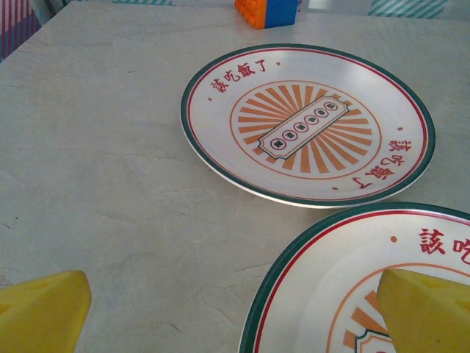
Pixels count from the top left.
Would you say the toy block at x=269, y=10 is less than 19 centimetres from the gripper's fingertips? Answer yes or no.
No
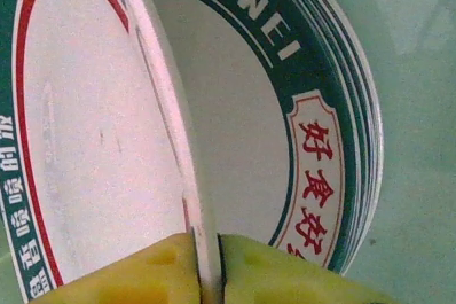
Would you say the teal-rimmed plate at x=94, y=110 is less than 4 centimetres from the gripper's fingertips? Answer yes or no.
No
